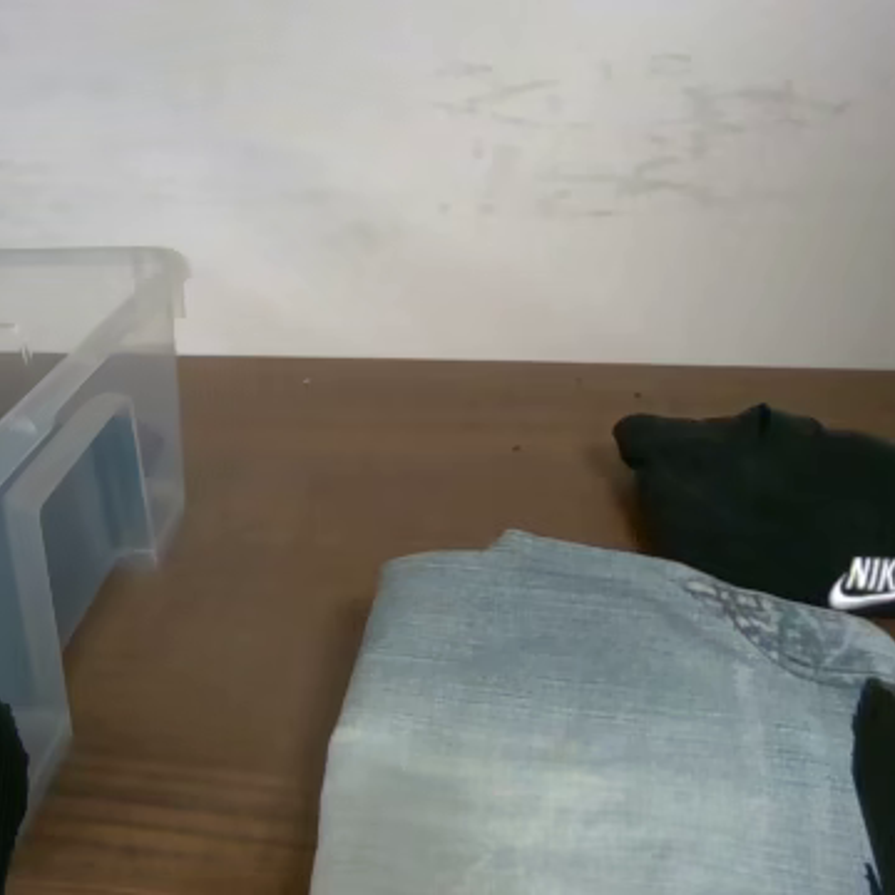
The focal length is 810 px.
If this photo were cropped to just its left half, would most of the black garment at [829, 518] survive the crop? no
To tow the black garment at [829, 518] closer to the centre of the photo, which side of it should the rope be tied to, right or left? left
